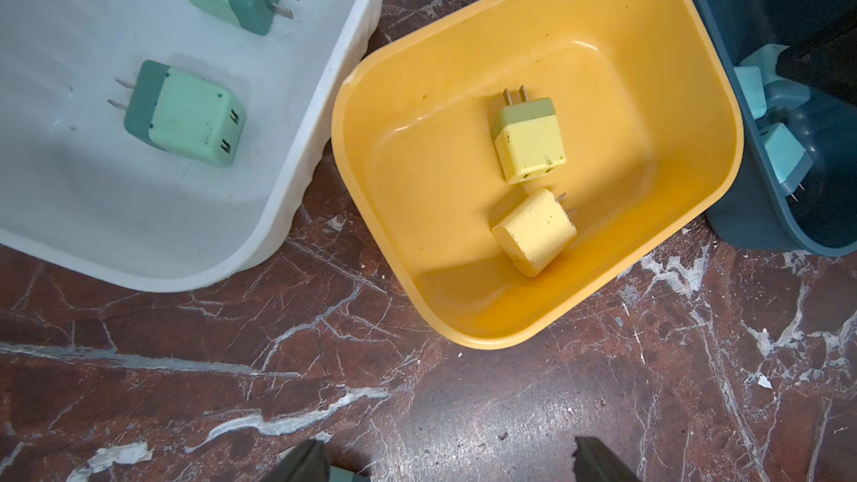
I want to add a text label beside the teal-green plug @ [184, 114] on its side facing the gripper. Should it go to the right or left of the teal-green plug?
right
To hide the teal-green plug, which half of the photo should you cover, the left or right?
left
